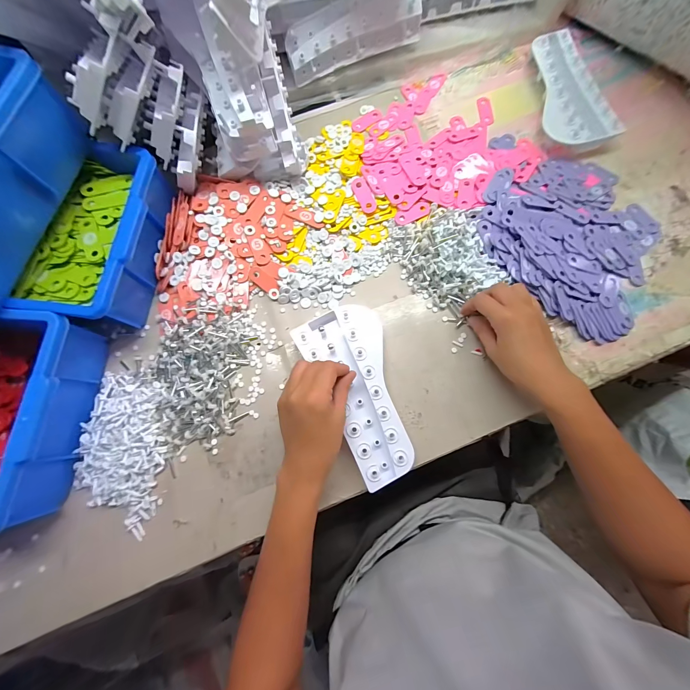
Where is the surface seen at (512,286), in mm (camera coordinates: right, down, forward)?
(217, -76, 381)

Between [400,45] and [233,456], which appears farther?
[400,45]

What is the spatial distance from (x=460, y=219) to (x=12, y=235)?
0.586 metres

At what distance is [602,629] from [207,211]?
25.42 inches

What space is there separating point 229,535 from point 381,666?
214 mm

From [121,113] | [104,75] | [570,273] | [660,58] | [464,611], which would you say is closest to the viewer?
[464,611]

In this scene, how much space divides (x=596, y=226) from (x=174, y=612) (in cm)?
140.0

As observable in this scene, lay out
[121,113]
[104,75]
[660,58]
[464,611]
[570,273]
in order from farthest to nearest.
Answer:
[660,58]
[570,273]
[121,113]
[104,75]
[464,611]

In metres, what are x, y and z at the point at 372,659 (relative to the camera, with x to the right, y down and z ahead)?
(0.026, 0.290, 0.272)

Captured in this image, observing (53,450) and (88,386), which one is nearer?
(53,450)

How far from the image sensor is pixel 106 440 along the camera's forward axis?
0.375m

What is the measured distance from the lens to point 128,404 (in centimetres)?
40.0

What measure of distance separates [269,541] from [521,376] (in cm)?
34.7

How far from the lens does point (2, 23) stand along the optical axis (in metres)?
0.300

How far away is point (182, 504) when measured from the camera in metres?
0.384

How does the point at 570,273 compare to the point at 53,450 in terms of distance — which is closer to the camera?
the point at 53,450

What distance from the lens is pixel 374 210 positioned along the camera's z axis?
0.465 metres

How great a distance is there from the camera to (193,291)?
44.4 cm

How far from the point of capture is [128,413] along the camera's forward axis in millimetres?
390

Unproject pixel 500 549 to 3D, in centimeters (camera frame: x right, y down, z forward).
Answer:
(19.3, 25.2, 36.3)

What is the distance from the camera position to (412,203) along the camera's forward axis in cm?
46.5

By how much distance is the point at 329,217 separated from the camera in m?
0.452

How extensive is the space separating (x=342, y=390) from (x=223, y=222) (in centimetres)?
31.9
